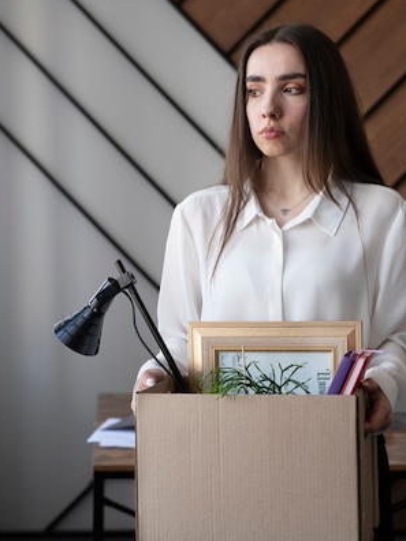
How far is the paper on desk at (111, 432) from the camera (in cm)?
291.0
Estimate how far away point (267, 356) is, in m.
1.551
